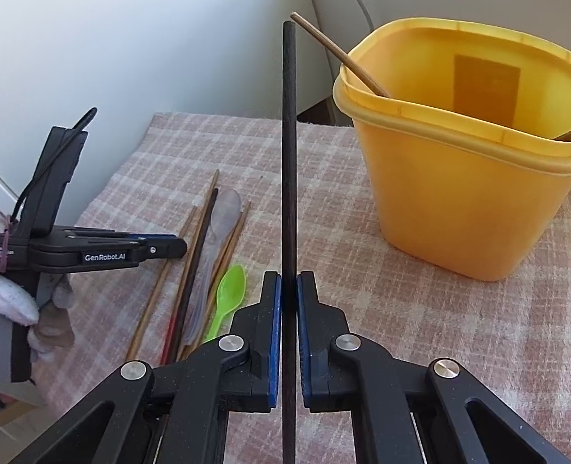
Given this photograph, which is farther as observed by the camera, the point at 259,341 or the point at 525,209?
the point at 525,209

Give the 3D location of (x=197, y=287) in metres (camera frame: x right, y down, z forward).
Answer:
(-0.076, 0.049, 0.266)

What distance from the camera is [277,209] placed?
0.957 feet

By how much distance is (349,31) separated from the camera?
16.82 inches

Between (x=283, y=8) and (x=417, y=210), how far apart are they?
456 mm

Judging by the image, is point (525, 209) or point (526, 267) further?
point (526, 267)

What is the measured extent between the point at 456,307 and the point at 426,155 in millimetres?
122

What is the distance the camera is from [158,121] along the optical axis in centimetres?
44.9

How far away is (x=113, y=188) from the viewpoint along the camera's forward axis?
396 mm

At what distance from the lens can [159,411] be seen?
0.066m

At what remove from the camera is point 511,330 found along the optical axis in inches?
6.65

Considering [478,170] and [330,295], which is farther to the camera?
[330,295]

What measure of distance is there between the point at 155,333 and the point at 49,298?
9.6 cm

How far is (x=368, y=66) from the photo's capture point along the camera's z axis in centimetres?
16.5

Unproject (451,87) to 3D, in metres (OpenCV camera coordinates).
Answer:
(0.121, -0.102, 0.189)

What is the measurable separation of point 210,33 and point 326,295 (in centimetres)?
42.1

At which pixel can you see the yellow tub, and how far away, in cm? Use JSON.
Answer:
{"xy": [475, 186], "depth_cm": 12.4}

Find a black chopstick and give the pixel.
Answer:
(289, 145)

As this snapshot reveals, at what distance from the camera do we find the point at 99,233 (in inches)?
8.96
